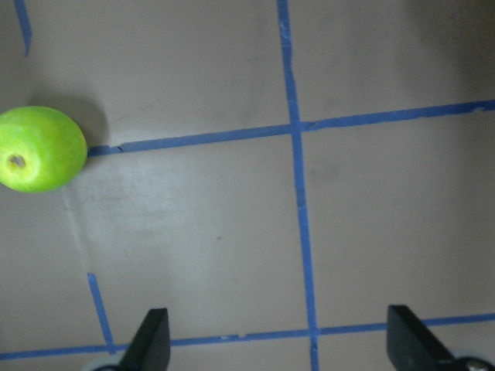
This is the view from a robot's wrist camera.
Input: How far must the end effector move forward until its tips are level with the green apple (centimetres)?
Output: I'd say 15.9 cm.
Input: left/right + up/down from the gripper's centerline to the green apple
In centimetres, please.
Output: 19.0 cm left and 7.2 cm up to line up with the green apple.
